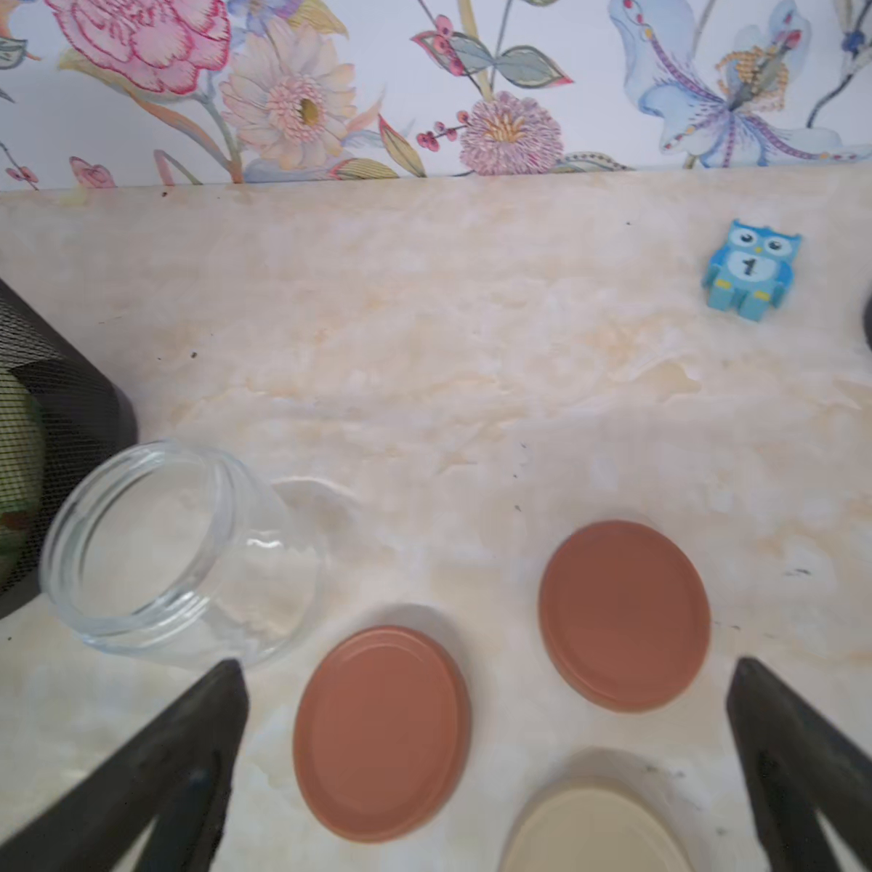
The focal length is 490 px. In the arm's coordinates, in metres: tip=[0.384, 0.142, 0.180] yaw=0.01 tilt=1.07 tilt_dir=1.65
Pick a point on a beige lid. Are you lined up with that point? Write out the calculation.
Beige lid: pixel (592, 830)
Going straight down, the gripper lands at: (532, 747)
Error right in the image ≈ 0.025 m
Error up in the image ≈ -0.028 m
Image right, in the arm's axes = (cos(yaw), sin(yaw)) = (cos(0.01), sin(0.01)) = (1.000, 0.010)
Image up, in the arm's axes = (-sin(yaw), cos(yaw)) = (-0.010, 1.000)
Move = error right × image right + error up × image up = 0.025 × (1.000, 0.010) + (-0.028) × (-0.010, 1.000) = (0.025, -0.028) m
New position = tip + move = (0.384, 0.142) + (0.025, -0.028) = (0.409, 0.114) m
Distance to move = √(0.025² + (-0.028)²) = 0.038 m
Lined up (within 0.02 m)? 0.038 ≥ 0.02, so no
